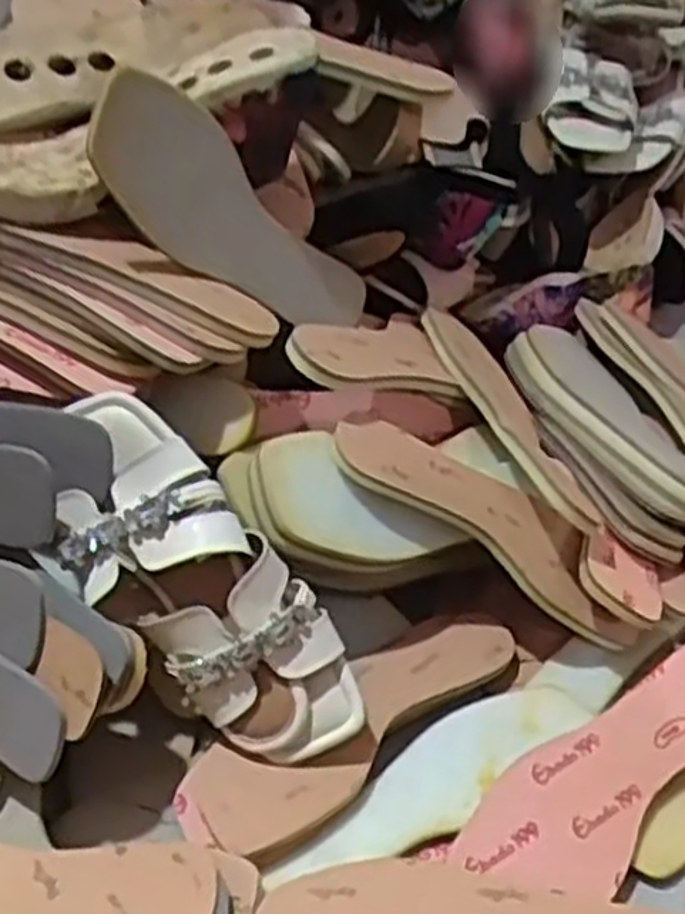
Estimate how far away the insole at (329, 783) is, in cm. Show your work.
Edges: (185, 836), (513, 638)
True size: about 23.7 cm
Apparent size = sqrt((513 - 185)^2 + (836 - 638)^2) = 383 px
Focal length: about 1040 px
Depth = focal length * true size / apparent size = 1040 * 23.7 / 383 = 64.4 cm
